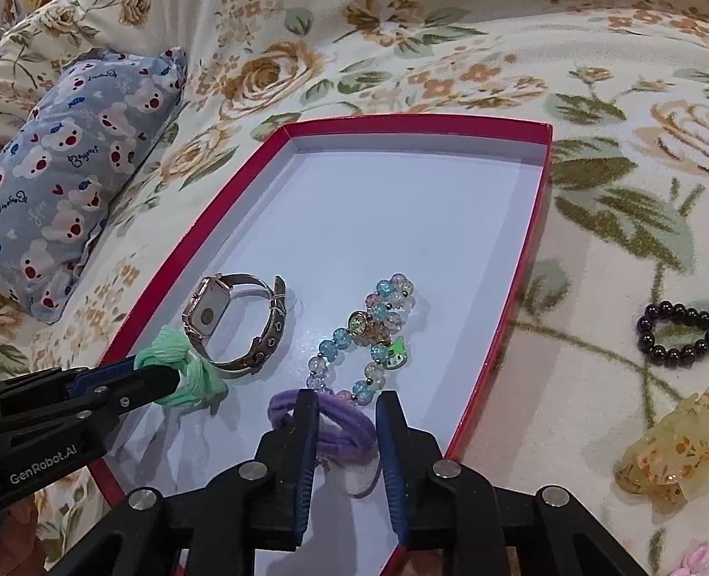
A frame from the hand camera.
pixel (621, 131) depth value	0.179 m
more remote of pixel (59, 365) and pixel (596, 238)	pixel (59, 365)
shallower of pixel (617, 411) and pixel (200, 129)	pixel (617, 411)
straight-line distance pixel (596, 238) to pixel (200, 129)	0.564 m
